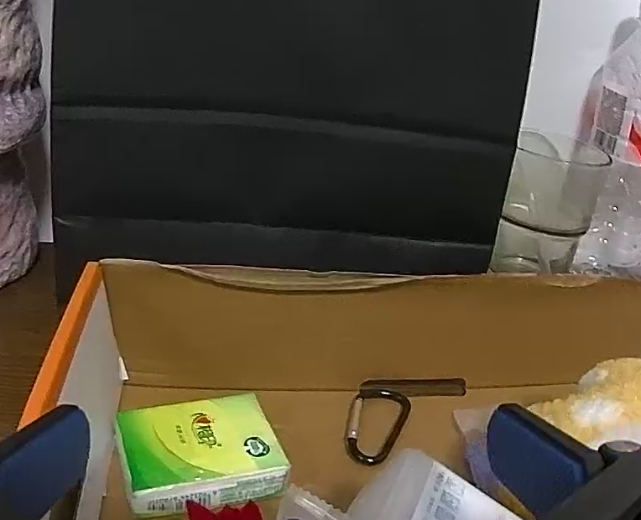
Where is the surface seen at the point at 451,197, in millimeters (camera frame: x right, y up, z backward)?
(74, 35, -347)

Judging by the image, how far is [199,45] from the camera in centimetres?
30.5

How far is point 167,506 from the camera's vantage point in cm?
23.3

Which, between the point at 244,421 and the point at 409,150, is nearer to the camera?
the point at 244,421

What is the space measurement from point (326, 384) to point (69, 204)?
174mm

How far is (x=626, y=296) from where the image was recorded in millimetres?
325

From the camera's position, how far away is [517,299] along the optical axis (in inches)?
12.34

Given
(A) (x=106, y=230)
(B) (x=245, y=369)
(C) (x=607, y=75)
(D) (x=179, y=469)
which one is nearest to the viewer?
(D) (x=179, y=469)

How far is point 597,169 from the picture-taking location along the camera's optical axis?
1.291 feet

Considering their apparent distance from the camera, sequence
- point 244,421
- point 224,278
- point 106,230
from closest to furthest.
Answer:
1. point 244,421
2. point 224,278
3. point 106,230

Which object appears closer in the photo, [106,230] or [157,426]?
[157,426]

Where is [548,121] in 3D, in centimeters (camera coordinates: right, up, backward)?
(17.9, 10.8, -46.1)

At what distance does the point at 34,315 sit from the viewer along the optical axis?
357mm

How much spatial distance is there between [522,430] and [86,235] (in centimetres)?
28.1

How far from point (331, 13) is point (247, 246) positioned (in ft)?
0.45

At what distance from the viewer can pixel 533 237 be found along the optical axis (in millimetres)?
418

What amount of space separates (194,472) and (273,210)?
0.526 ft

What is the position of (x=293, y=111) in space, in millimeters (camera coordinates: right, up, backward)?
(-14, 78, -324)

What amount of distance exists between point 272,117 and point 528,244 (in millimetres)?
207

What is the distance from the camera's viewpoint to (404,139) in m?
0.33

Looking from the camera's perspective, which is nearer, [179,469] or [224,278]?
[179,469]

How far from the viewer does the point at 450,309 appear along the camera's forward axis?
31.1cm

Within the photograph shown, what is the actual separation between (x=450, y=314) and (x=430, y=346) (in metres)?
0.02
